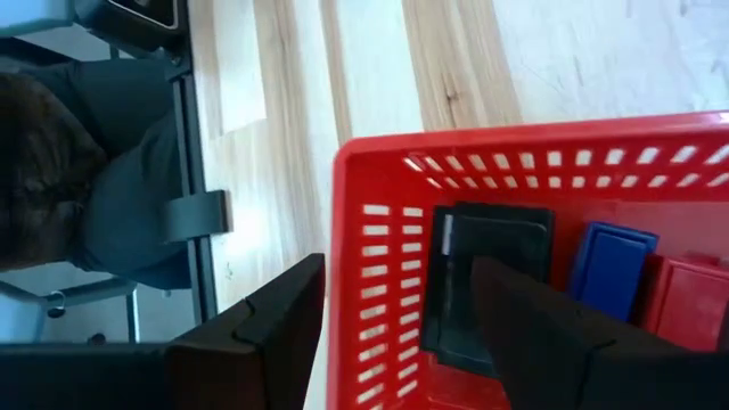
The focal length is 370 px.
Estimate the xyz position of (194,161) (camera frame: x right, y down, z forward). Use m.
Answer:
(-0.107, -0.029, 0.232)

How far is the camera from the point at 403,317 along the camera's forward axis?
13.9 cm

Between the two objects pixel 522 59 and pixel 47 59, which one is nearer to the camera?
pixel 522 59

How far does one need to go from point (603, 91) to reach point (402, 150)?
86 millimetres

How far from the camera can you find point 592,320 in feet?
0.220

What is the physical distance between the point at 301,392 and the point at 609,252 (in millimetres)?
98

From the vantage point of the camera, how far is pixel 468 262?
12.6 cm

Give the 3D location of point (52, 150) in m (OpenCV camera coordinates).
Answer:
(-0.513, -0.092, 0.605)

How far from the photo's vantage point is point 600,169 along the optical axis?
10.1 cm

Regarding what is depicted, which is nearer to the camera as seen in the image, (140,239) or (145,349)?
(145,349)

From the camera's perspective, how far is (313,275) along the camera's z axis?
0.090 m

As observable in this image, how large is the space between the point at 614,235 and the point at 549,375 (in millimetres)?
65

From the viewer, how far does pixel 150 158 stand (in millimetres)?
564

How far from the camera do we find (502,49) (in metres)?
0.149

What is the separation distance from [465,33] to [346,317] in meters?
0.125

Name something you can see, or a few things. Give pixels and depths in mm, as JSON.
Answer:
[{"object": "blue block", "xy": [612, 271], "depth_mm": 112}, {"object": "red block", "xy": [695, 297], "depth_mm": 97}]

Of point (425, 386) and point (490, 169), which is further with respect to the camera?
point (425, 386)

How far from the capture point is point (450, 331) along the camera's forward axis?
12.9 centimetres
